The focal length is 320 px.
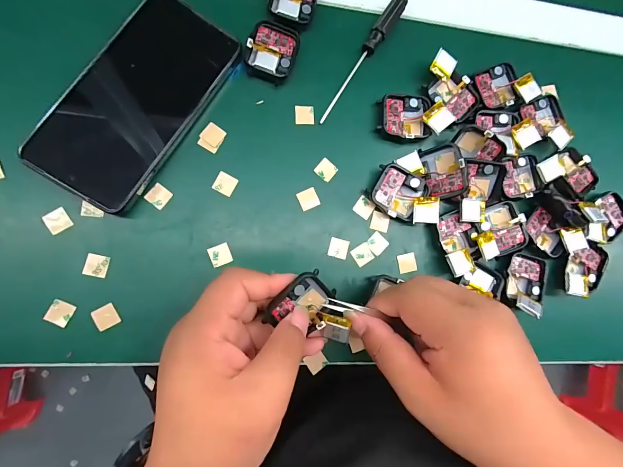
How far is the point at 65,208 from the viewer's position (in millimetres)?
231

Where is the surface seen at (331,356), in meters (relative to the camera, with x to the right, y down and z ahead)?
(0.016, 0.096, 0.253)

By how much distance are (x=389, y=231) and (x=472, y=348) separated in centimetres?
12.1

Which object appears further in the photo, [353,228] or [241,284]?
[353,228]

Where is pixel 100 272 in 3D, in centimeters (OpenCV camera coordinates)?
(-15.0, 2.8, 23.1)

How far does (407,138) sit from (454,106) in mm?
55

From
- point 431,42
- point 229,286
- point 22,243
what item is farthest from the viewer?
point 431,42

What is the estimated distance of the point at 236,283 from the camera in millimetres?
189

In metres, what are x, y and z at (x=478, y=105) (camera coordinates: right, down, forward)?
(0.146, -0.112, 0.282)

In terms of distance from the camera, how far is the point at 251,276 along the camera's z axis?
0.650ft

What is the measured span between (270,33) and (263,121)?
70 mm

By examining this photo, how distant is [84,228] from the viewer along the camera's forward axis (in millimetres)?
233

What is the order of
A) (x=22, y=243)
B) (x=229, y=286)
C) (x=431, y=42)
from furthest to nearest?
1. (x=431, y=42)
2. (x=22, y=243)
3. (x=229, y=286)

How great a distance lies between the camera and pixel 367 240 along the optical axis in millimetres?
266

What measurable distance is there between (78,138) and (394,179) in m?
0.234

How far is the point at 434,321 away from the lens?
180 mm

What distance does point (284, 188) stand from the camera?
0.848ft

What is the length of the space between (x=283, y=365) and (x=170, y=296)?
111mm

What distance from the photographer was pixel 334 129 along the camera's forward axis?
26.8 centimetres

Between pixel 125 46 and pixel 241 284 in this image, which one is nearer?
pixel 241 284

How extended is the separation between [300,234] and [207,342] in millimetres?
112

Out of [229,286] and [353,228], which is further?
[353,228]

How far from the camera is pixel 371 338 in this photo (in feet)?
0.672
